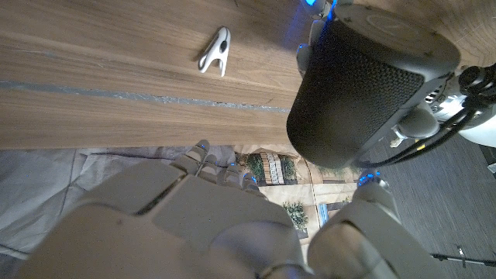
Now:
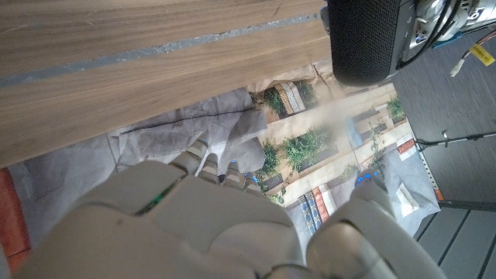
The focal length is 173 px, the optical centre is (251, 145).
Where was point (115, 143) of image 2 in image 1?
[80, 162]
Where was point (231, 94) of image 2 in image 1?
[217, 149]
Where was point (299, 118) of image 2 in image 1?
[275, 191]
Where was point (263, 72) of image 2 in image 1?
[252, 139]
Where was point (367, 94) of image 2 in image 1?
[343, 186]
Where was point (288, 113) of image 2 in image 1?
[266, 182]
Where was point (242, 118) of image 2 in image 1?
[221, 173]
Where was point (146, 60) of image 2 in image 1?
[143, 103]
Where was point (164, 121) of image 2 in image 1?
[142, 154]
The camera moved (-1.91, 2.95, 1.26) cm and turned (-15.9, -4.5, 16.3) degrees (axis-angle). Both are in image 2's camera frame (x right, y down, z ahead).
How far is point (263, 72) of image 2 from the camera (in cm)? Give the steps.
Same point in image 1: (252, 139)
Lens distortion: small, but non-square pixels can throw off triangulation
Depth by eye ≈ 56.7 cm
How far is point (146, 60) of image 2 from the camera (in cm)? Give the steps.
Same point in image 1: (143, 103)
Lens distortion: small, but non-square pixels can throw off triangulation
Depth by eye ≈ 27.8 cm
